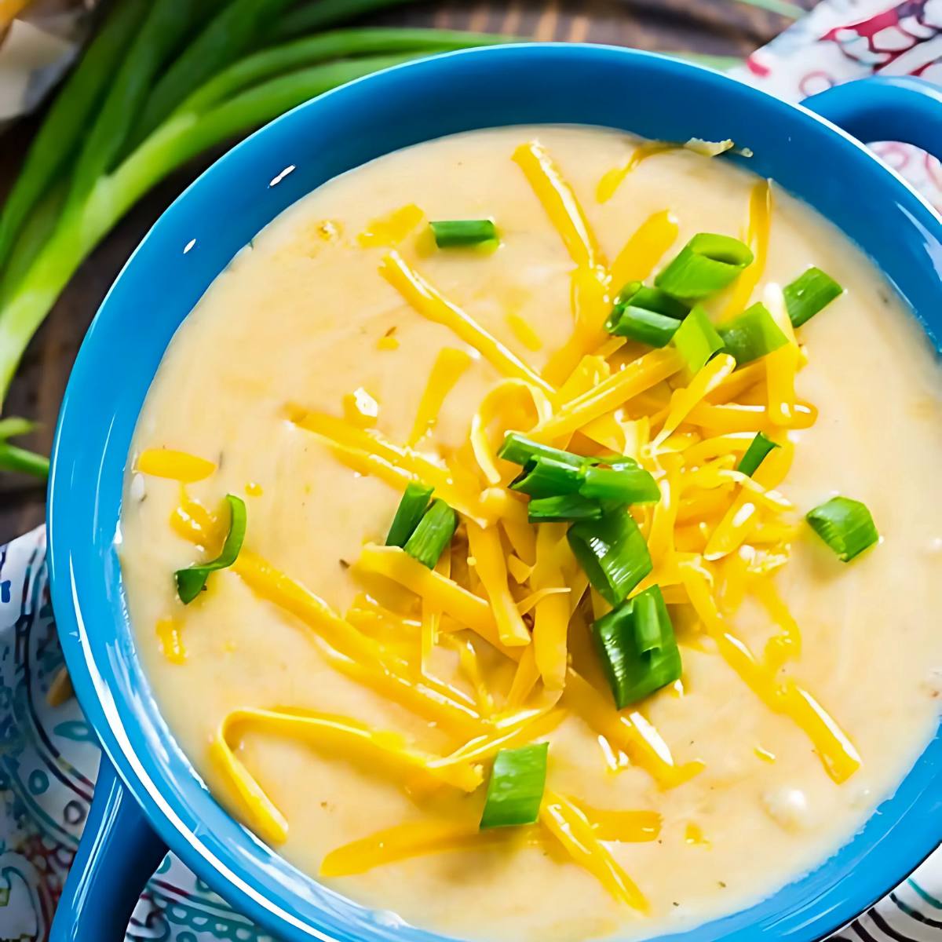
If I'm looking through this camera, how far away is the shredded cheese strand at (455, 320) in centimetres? 23.0
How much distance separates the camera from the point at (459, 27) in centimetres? 29.9
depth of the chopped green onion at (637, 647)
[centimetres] 21.4
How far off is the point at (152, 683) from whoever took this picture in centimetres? 22.6
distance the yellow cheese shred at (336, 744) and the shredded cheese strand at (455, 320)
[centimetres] 6.1
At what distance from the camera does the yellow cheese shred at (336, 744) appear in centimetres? 21.9
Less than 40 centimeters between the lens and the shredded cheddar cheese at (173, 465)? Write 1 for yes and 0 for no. 1
